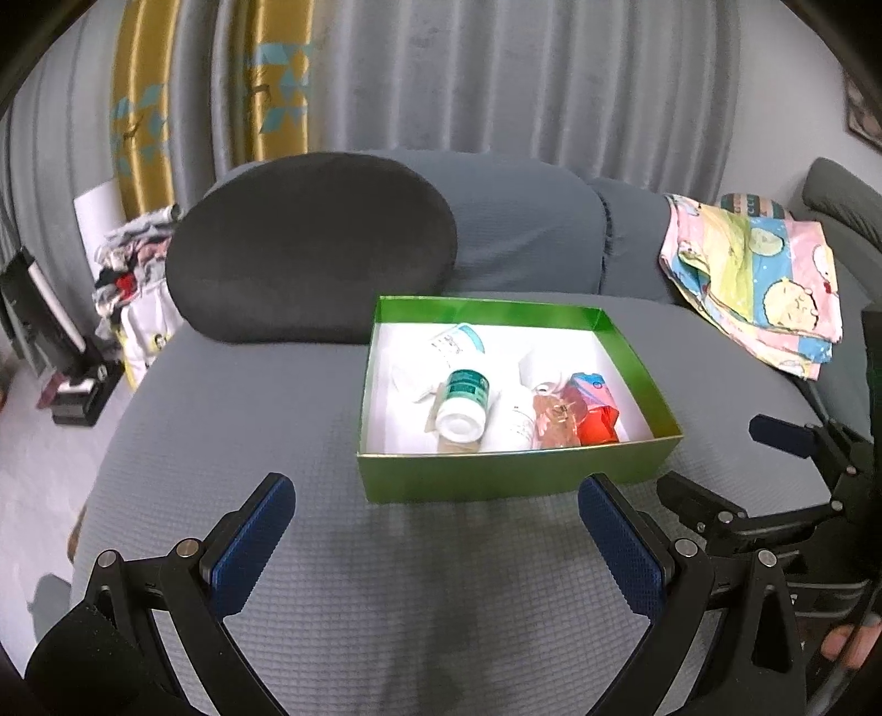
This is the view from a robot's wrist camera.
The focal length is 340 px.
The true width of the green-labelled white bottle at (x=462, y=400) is 4 cm.
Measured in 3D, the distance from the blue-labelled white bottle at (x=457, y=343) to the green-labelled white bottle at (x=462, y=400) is 9 cm.
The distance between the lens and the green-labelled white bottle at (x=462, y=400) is 27 cm.
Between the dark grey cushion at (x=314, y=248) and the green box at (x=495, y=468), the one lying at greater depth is the dark grey cushion.
